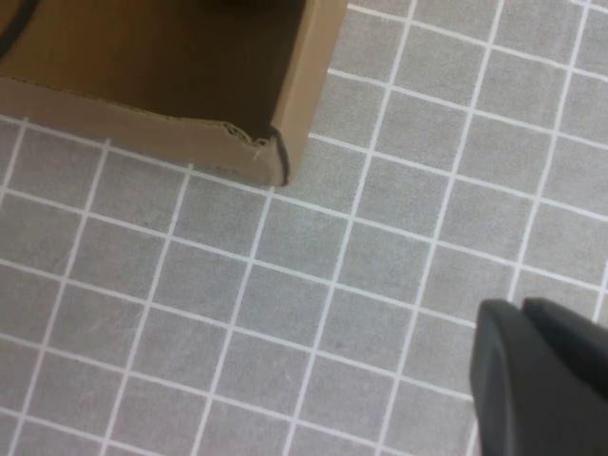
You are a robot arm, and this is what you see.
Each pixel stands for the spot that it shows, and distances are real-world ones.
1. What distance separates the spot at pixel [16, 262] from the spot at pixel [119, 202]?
Roughly 0.065 m in a straight line.
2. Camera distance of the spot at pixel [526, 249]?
0.321 m or so.
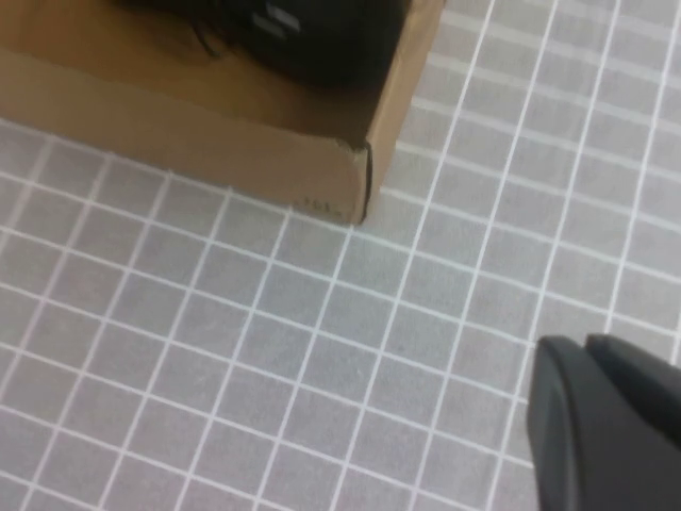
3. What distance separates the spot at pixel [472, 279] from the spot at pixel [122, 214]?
Roughly 0.263 m in a straight line.
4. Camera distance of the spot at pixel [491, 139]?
0.492 m or so.
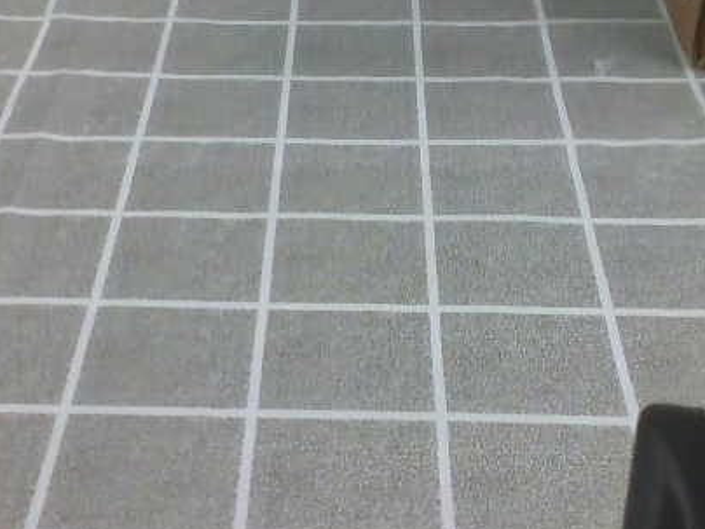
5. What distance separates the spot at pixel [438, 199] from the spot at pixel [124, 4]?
Roughly 0.171 m in a straight line.
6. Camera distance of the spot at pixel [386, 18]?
0.420 m or so.
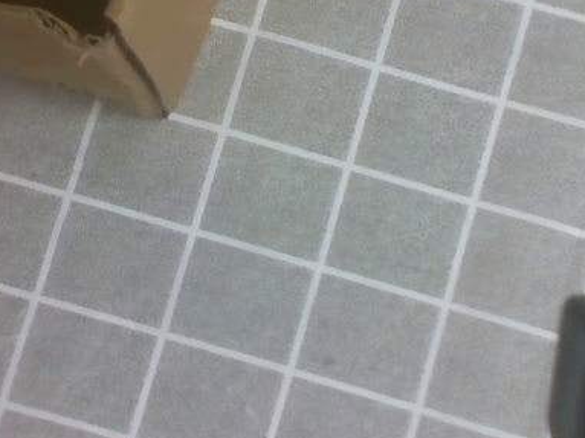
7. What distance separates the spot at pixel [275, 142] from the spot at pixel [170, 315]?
Roughly 0.074 m in a straight line.
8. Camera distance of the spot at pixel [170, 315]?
0.335 m or so.
